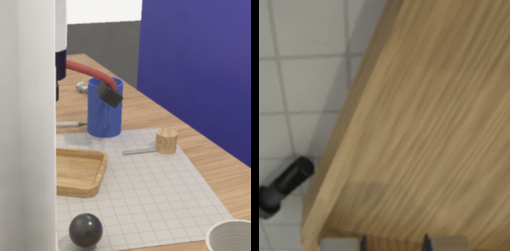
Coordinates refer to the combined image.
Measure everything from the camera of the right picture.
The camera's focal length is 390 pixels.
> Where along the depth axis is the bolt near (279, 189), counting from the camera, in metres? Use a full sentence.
The range from the camera to the bolt near (279, 189) is 0.136m.
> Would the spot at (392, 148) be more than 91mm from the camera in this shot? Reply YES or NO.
YES.
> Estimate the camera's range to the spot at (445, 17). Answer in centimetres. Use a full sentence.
The depth of the spot at (445, 17) is 10.4cm.
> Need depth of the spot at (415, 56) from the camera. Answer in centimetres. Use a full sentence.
The z-distance from the camera to the spot at (415, 56) is 11.1cm.
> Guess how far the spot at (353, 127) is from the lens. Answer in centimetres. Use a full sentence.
From the lens, the spot at (353, 127) is about 11.0cm away.
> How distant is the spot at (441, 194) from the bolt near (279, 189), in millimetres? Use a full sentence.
The bolt near (279, 189) and the spot at (441, 194) are 63mm apart.
